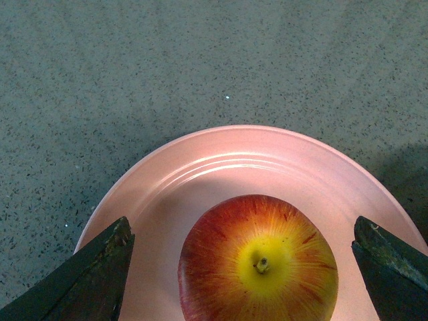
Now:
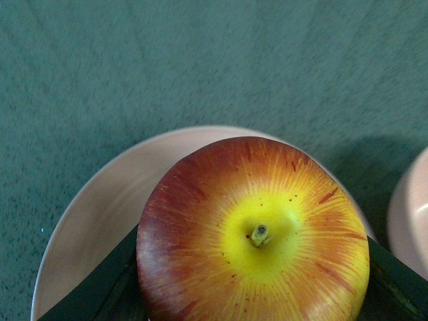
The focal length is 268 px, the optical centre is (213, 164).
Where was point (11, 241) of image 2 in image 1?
[34, 236]
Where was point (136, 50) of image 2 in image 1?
[166, 42]
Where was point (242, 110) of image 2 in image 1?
[278, 110]
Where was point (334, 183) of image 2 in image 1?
moved
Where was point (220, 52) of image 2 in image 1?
[254, 48]
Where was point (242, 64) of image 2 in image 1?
[277, 62]
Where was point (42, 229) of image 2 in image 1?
[66, 225]
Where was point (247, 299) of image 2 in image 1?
moved
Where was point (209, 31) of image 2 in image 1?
[242, 26]
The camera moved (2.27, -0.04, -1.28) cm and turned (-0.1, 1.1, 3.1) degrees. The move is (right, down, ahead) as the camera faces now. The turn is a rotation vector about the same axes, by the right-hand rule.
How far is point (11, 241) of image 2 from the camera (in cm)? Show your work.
Match in image 1: (34, 236)
Lens distortion: small
With the camera's turn undone = (34, 236) rotated by (0.1, -1.1, -3.1) degrees = (31, 246)
Disparity in x = 31 − 11 = 20 px
Pixels from centre = 31 − 213 = -182 px
Depth = (focal length × move right − pixels from centre × move ahead) ÷ disparity = (268 × 2.27 − (-182) × (-1.28)) ÷ 20 = (608.36 − 232.96) ÷ 20 = 375.4 ÷ 20 = 18.8 cm
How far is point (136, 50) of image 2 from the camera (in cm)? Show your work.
Match in image 1: (166, 42)
Lens distortion: small
With the camera's turn undone = (166, 42) rotated by (0.1, -1.1, -3.1) degrees = (154, 44)
Disparity in x = 154 − 136 = 18 px
Pixels from centre = 154 − 213 = -59 px
Depth = (focal length × move right − pixels from centre × move ahead) ÷ disparity = (268 × 2.27 − (-59) × (-1.28)) ÷ 18 = (608.36 − 75.52) ÷ 18 = 532.84 ÷ 18 = 29.6 cm
